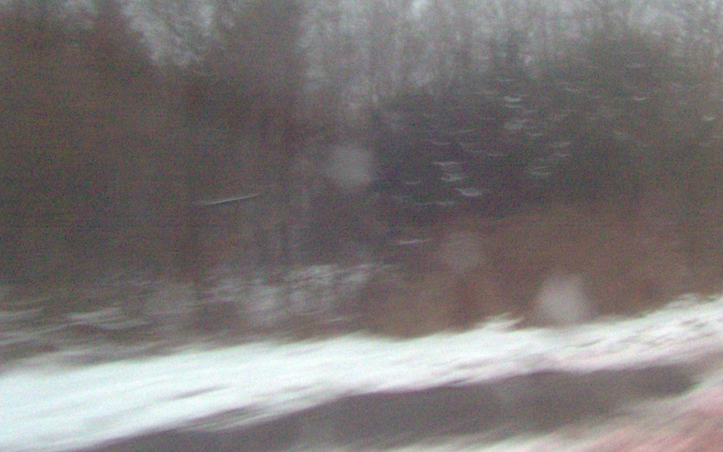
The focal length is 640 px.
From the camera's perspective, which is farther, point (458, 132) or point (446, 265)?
point (458, 132)

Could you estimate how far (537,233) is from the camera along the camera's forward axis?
8.74m

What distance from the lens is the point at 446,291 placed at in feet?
24.9

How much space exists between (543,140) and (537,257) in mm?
4087

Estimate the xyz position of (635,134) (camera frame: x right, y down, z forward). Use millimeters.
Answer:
(4596, -1475, 10542)

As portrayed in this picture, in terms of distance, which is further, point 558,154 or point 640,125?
point 640,125

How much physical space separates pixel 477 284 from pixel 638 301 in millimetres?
2548

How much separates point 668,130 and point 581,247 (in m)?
3.99

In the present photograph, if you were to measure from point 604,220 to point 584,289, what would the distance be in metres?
1.19

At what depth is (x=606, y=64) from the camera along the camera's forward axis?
1214 centimetres

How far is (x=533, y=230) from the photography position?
28.3ft

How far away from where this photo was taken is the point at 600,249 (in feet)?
29.6

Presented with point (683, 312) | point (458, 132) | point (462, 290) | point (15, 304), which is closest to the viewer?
point (15, 304)

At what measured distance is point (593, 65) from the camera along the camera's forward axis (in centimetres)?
1205

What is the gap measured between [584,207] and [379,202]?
4.54 metres

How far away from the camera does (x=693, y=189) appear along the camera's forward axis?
10.9m

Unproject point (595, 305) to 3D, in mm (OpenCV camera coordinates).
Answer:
(3111, 1006, 8429)

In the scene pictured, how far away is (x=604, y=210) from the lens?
29.9 feet

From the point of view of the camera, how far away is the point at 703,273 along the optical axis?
10.4m

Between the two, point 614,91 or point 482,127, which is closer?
point 482,127

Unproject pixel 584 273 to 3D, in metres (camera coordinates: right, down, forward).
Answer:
(2.79, 0.56, 7.93)

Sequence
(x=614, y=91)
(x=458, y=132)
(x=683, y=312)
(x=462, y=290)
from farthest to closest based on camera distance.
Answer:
(x=614, y=91), (x=458, y=132), (x=683, y=312), (x=462, y=290)

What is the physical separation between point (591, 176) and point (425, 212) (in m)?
3.08
